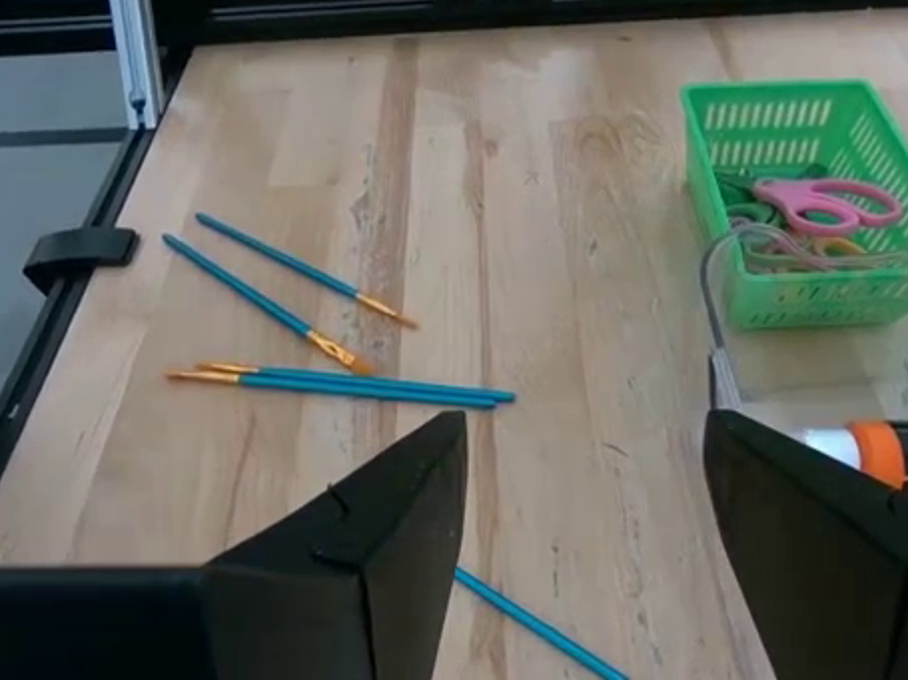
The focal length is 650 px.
Would you say the end effector should go up or down, in its camera view, to point directly at the basket at pixel (781, 108)?
In the wrist camera frame, the gripper points at the basket at pixel (781, 108) by going up.
I need the approach-axis distance from the fingertips to the basket at pixel (781, 108).
Counting only the direction the gripper points, the basket at pixel (781, 108) is ahead of the jaw tips by 31.4 cm.
How far laterally do the gripper fingers have to travel to be aligned with the basket at pixel (781, 108)?
Measured left/right from the fingertips, the basket at pixel (781, 108) sits 14.5 cm to the right.
